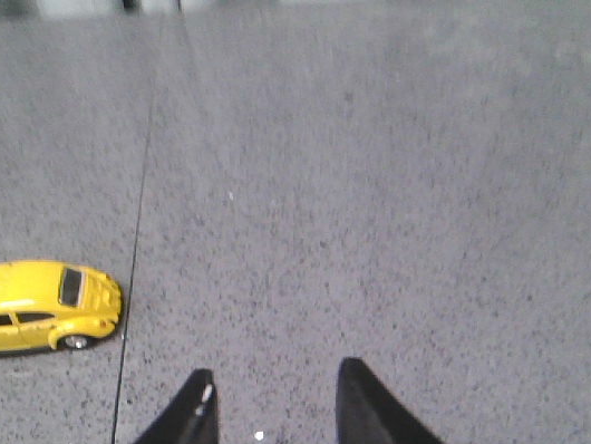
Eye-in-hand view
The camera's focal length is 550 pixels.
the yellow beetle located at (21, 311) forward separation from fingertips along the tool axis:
16.3 cm.
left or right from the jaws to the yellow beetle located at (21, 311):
Left.
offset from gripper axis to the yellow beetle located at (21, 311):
13.6 cm to the left / 5.9 cm down.
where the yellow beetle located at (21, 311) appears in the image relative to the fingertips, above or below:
Above.
